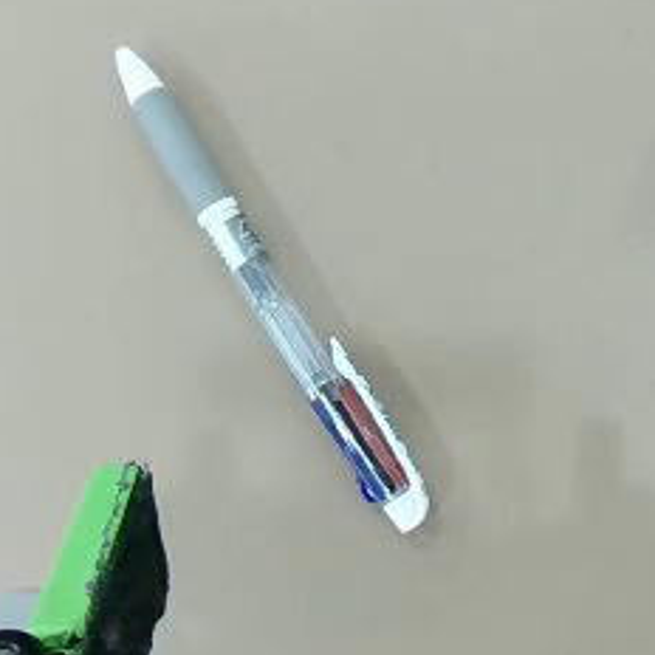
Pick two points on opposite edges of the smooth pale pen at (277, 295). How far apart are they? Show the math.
True size ≈ 13.9 cm
Endpoints: (126, 48), (417, 525)
Apparent size = sqrt((417 - 126)^2 + (525 - 48)^2) = 559 px
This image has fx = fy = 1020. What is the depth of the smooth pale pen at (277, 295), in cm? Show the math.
Depth = focal length * true size / apparent size = 1020 * 13.9 / 559 = 25.4 cm
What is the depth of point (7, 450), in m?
0.256
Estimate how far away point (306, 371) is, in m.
0.241
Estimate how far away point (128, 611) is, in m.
0.119
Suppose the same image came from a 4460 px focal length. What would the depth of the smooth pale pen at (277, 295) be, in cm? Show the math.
Depth = focal length * true size / apparent size = 4460 * 13.9 / 559 = 110.9 cm
